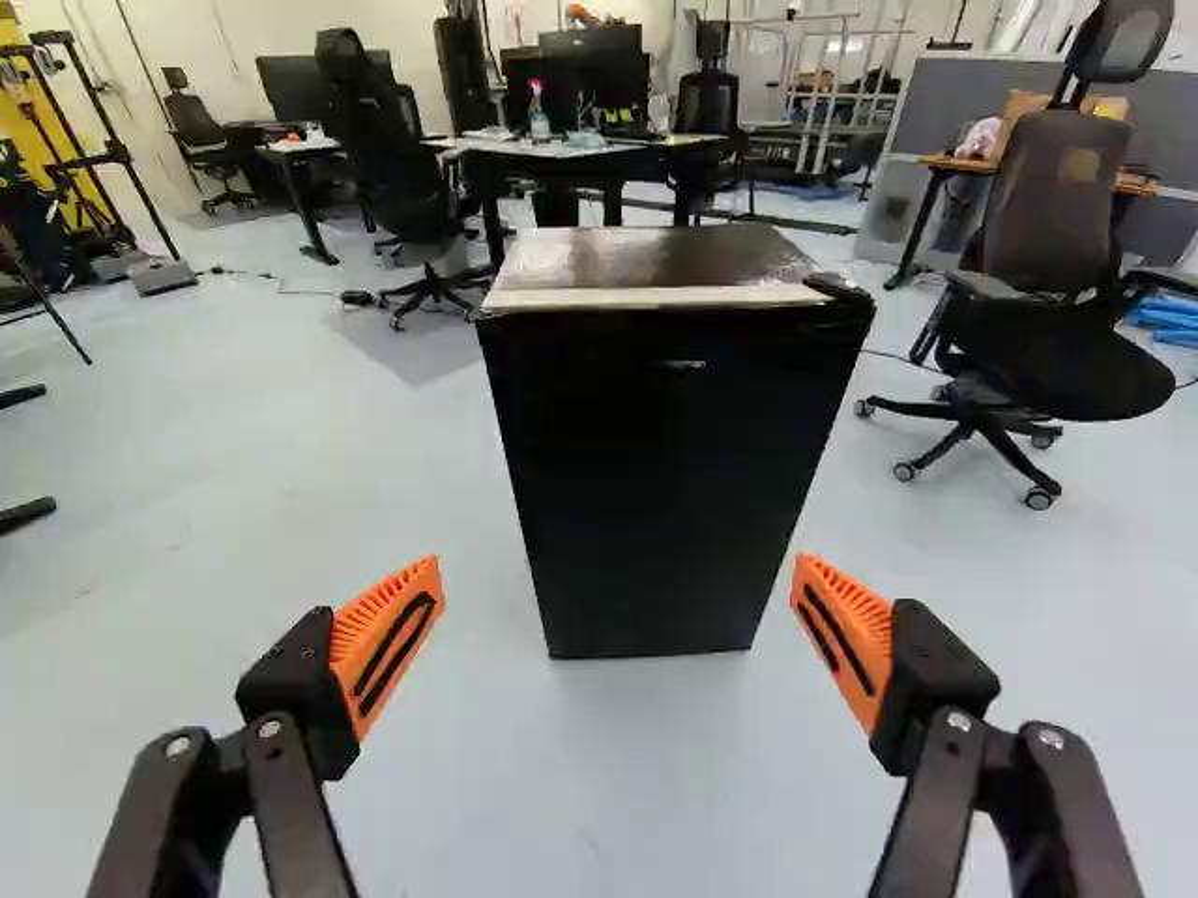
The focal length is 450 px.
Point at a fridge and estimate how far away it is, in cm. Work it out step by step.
Pixel: (665, 468)
Edges: (503, 444), (825, 440)
Size in pixels = √((825 − 503)² + (444 − 440)²) = 322 px
Actual size ≈ 45.9 cm
Distance = focal length × actual size / size in pixels = 450 × 45.9 / 322 = 64.1 cm
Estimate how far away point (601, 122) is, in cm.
223.8
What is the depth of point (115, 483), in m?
1.526
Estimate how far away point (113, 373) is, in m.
2.193
